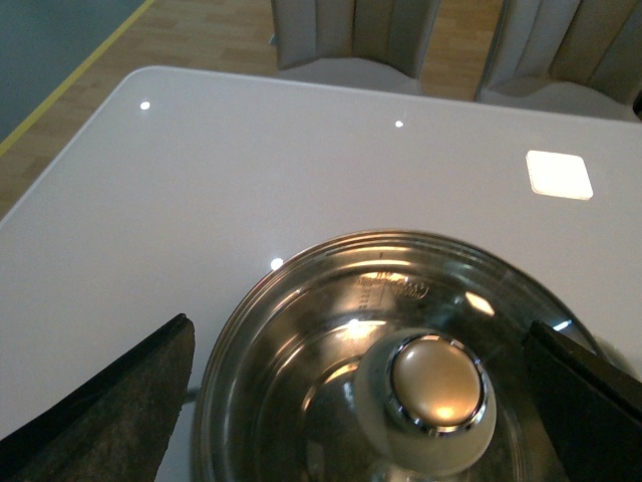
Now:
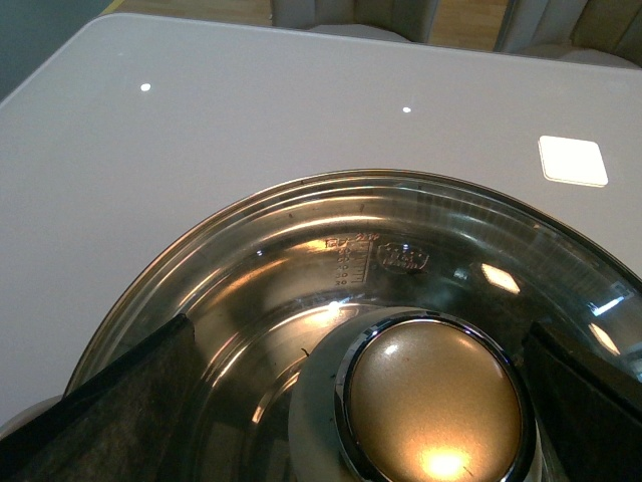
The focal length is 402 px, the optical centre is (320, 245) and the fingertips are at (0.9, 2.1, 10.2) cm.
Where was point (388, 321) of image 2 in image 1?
[409, 338]
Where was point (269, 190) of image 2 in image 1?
[318, 245]
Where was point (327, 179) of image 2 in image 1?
[357, 236]
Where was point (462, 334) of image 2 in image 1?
[450, 346]
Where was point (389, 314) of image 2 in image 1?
[409, 334]
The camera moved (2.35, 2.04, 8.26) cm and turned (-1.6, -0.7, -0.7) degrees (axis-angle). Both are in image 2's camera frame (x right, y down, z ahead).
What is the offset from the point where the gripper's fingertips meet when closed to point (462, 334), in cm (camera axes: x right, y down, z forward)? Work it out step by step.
Match in image 1: (450, 346)
Lens distortion: small
With the camera's turn undone = (450, 346) rotated by (1.6, 0.7, 0.7) degrees = (453, 336)
Disparity in x = 453 - 462 = -9 px, too small to triangulate
Estimated depth ≈ 9.5 cm
Right of the camera = (x - centre x) × depth / focal length = (462 - 320) × 9.5 / 402 = 3.4 cm
Down from the camera = (y - centre y) × depth / focal length = (334 - 245) × 9.5 / 402 = 2.1 cm
From the fingertips = (right, down, depth) - fingertips = (3.4, 2.1, 9.5) - (0.9, 2.1, 10.2) = (2.5, 0.0, -0.7) cm
Is that point where the fingertips would close? maybe
